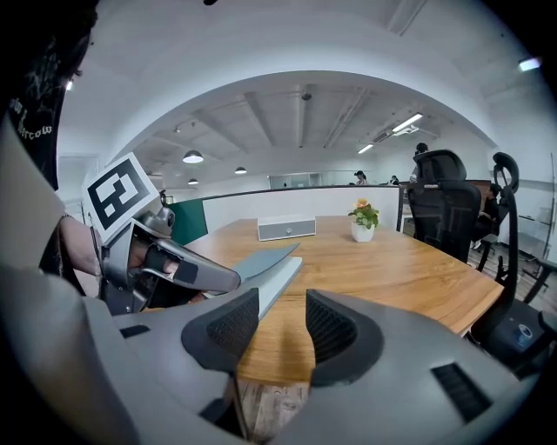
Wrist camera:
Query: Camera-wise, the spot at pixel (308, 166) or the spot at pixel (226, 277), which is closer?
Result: The spot at pixel (226, 277)
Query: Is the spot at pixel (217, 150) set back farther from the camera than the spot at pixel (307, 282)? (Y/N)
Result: Y
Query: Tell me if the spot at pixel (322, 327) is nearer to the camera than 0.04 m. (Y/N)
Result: N
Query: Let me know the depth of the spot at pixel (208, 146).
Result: 4.34 m
